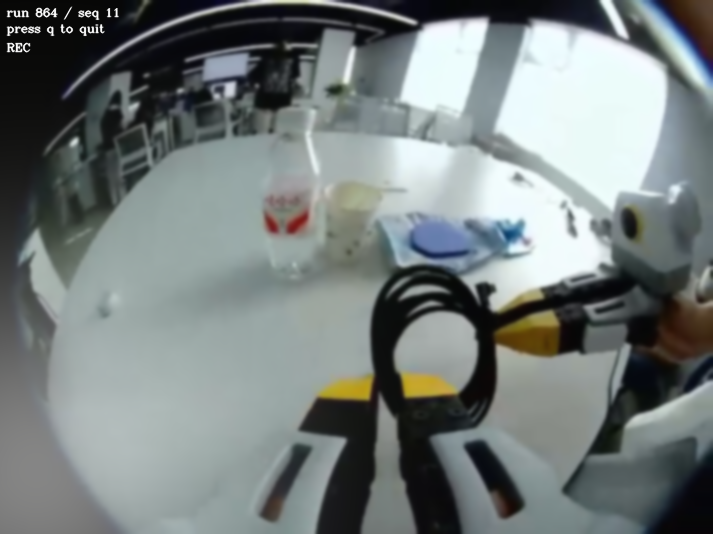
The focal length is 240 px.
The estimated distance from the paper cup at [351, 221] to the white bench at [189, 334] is 8.2 inches.
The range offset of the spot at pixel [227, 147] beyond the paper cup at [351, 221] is 13.6 inches.
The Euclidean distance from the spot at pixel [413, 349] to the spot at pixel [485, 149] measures 91.7 inches.
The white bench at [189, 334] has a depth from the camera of 6.8 inches.
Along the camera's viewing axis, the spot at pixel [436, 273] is 6.8 inches out.
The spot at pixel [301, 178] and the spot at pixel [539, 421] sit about 13.2 inches from each other.
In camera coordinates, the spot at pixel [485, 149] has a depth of 74.8 inches.
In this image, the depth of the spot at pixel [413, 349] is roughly 8.7 inches.
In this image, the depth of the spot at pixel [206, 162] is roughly 18.8 inches.
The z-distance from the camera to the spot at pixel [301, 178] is 7.1 inches.
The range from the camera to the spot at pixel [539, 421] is 6.8 inches.
